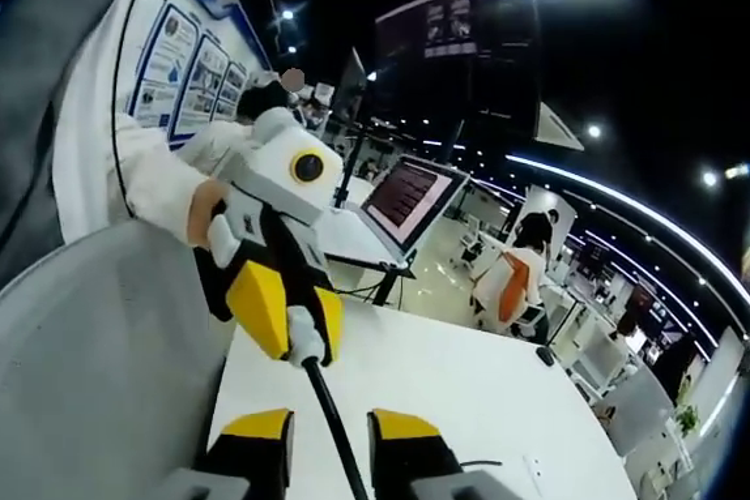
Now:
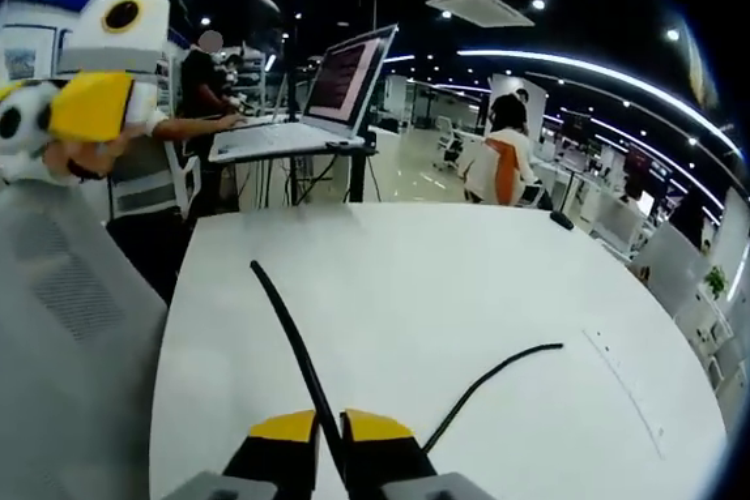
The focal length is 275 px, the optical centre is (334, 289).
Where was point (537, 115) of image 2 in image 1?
[562, 233]
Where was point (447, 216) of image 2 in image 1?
[453, 337]
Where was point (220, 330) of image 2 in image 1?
[269, 392]
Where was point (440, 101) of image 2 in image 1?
[475, 195]
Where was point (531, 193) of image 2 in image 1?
[531, 314]
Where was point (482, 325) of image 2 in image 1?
[449, 436]
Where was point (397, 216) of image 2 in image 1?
[411, 329]
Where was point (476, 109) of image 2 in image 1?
[506, 212]
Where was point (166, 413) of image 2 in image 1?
hidden
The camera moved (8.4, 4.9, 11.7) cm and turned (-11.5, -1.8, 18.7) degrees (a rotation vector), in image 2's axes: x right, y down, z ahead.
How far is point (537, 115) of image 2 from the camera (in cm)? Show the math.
In image 1: (562, 233)
Lens distortion: too large to triangulate
Depth ≈ 353.1 cm
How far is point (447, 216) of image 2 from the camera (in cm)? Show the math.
In image 1: (453, 337)
Lens distortion: too large to triangulate
Depth ≈ 57.3 cm
